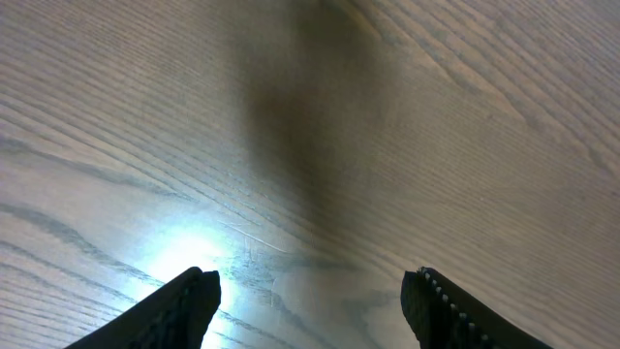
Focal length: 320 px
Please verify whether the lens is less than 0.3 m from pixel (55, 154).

Yep.

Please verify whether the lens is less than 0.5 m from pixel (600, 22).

Yep.

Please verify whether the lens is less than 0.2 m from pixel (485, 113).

Nope.

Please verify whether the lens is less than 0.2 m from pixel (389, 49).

Nope.

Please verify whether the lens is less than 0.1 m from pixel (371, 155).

Nope.

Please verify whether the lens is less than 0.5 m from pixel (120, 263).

Yep.

